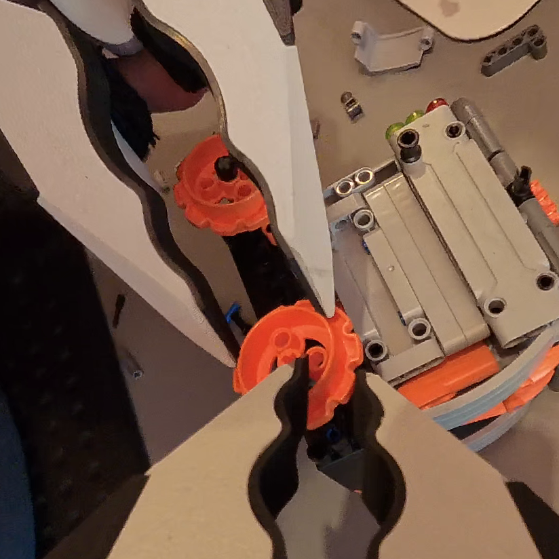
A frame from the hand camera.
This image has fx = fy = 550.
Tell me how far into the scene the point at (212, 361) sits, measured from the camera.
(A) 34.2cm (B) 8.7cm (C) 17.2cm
A
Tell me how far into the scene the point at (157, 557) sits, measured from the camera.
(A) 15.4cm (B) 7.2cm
B
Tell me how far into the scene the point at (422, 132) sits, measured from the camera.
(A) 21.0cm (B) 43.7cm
A
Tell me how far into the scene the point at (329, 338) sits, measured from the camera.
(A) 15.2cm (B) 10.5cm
A
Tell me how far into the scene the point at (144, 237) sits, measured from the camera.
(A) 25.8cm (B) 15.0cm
B
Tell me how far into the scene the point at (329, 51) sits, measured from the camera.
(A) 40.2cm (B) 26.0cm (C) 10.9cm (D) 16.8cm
A
